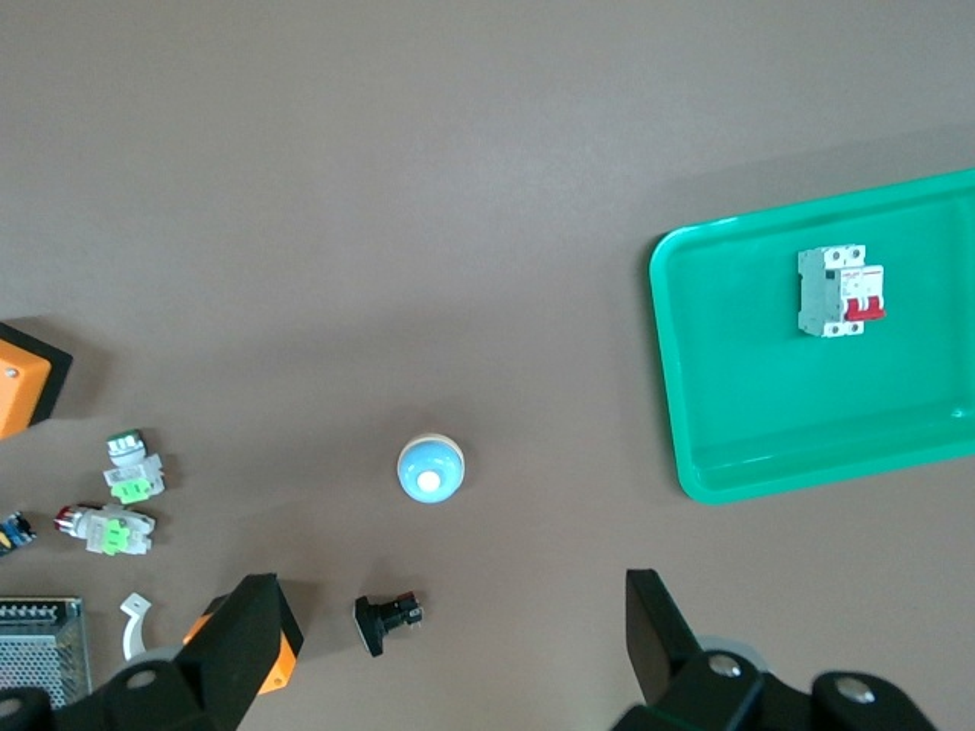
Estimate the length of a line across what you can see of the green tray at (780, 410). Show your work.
Actual span ~ 26.5 cm
Opposite edges: (802, 202), (856, 476)
Span in pixels = sqrt((856 - 802)**2 + (476 - 202)**2) = 279 px
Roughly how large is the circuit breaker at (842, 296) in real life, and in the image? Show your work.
Actual span ~ 7.7 cm
Opposite edges: (842, 245), (842, 335)
Span in pixels = 335 - 245 = 90 px
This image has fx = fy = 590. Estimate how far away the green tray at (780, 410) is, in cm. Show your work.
Distance = focal length * actual span / span in pixels = 590 * 26.5 / 279 = 56.0 cm
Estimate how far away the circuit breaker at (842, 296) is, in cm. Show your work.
Distance = focal length * actual span / span in pixels = 590 * 7.7 / 90 = 50.5 cm
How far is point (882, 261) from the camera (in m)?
0.543
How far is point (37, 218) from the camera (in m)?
0.516
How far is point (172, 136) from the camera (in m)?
0.505
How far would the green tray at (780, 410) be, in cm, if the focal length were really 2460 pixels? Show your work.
Distance = focal length * actual span / span in pixels = 2460 * 26.5 / 279 = 233.7 cm
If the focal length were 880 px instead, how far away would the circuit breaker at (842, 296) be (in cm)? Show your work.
Distance = focal length * actual span / span in pixels = 880 * 7.7 / 90 = 75.3 cm
